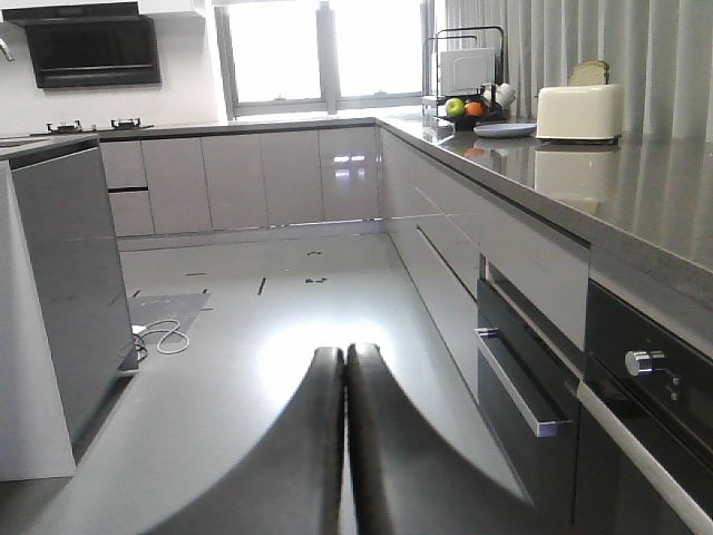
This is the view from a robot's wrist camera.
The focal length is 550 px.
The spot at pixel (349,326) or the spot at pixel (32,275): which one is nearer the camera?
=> spot at pixel (32,275)
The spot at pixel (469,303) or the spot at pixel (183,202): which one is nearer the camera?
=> spot at pixel (469,303)
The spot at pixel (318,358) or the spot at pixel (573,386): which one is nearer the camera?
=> spot at pixel (318,358)
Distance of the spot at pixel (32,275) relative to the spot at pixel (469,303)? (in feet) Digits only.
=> 4.0
